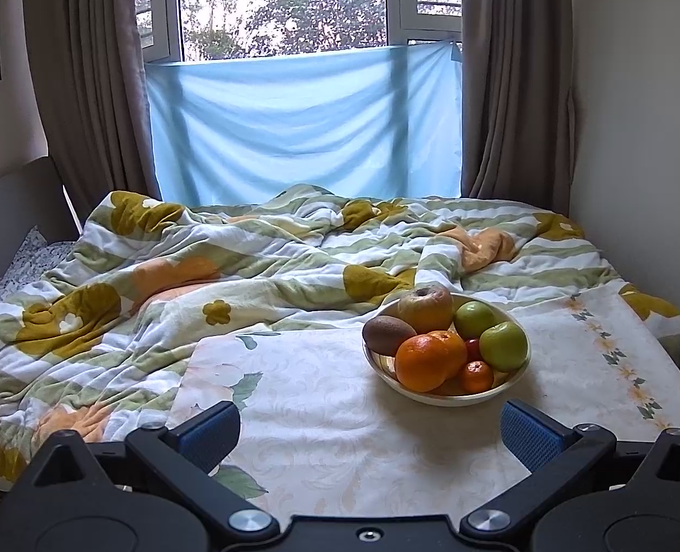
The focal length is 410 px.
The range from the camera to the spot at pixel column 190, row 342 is 0.810 m.
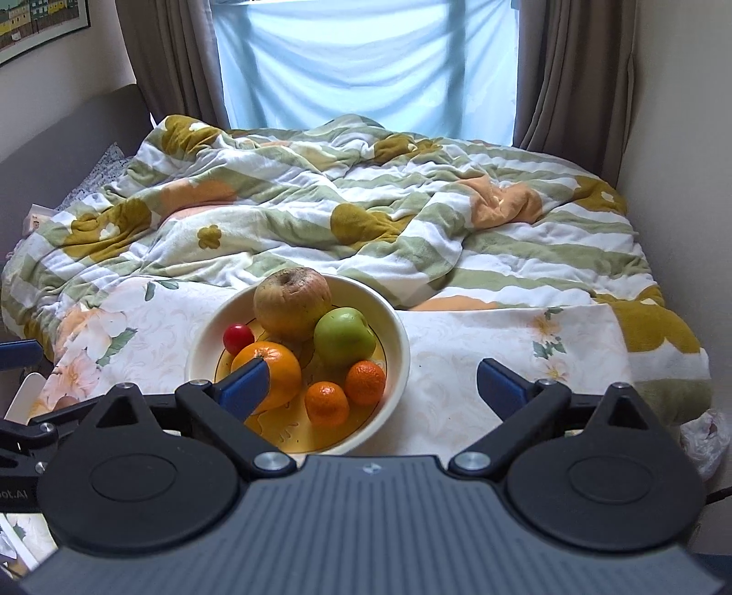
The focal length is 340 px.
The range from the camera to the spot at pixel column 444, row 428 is 0.251 m.
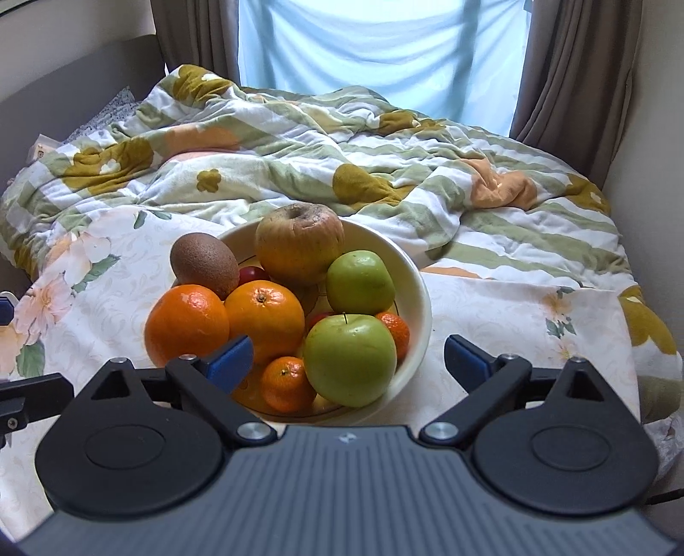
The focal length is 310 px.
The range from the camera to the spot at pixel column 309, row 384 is 0.178 m.
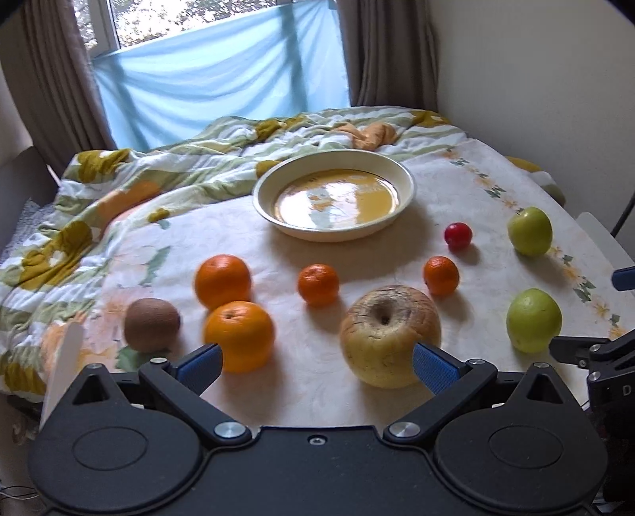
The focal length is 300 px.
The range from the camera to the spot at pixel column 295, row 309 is 0.262 m.
